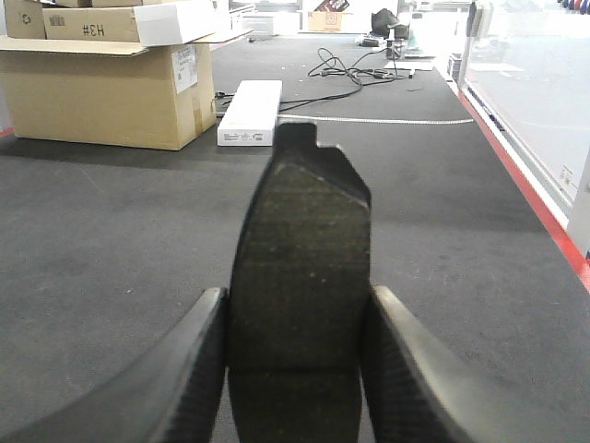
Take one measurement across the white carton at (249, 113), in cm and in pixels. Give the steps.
Real span ≈ 14.3 cm
Edge pixels: (225, 113), (278, 113)
Span in the image = 278 − 225 = 53 px
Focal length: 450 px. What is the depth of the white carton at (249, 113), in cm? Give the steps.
Depth = focal length × real span / span in the image = 450 × 14.3 / 53 = 121.4 cm
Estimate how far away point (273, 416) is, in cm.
12.7
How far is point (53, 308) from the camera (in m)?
0.576
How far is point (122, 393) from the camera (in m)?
0.071
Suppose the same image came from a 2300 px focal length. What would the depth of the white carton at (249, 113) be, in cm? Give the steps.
Depth = focal length × real span / span in the image = 2300 × 14.3 / 53 = 620.6 cm
